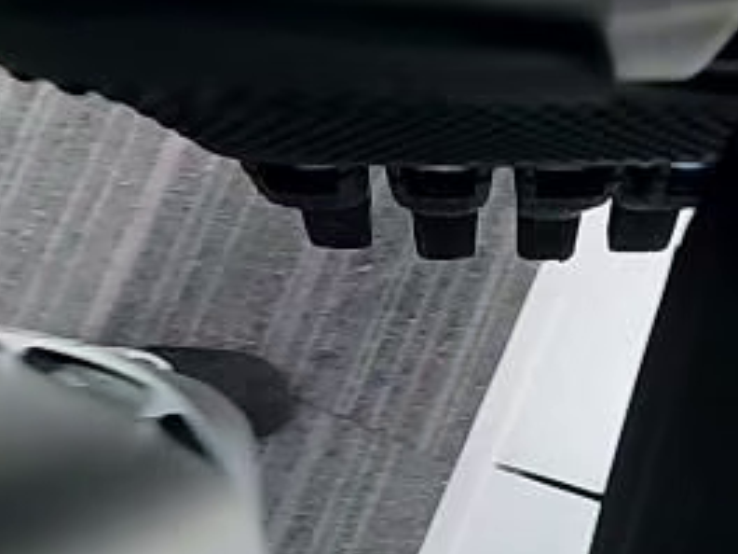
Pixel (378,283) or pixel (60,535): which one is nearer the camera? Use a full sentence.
When pixel (378,283) and pixel (60,535) are compared by distance to the camera, the closer is pixel (60,535).
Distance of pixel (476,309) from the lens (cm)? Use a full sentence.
Pixel (476,309) is at a depth of 64.1 centimetres.
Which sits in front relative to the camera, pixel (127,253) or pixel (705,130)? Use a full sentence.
Looking at pixel (127,253) and pixel (705,130), the camera sits closer to pixel (705,130).
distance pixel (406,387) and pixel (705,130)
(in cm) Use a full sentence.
Pixel (406,387) and pixel (705,130) sit about 57.4 centimetres from each other.
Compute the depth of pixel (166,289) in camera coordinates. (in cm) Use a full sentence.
The camera sees pixel (166,289) at a depth of 62.7 centimetres.
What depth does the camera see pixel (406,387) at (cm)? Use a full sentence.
Seen from the camera, pixel (406,387) lies at a depth of 63.1 centimetres.
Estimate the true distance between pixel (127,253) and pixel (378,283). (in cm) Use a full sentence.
From pixel (127,253) to pixel (378,283) it is 17.7 centimetres.
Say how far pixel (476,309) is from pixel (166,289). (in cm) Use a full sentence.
Measured in 3D, the distance from pixel (476,309) to pixel (166,289) is 22.6 centimetres.
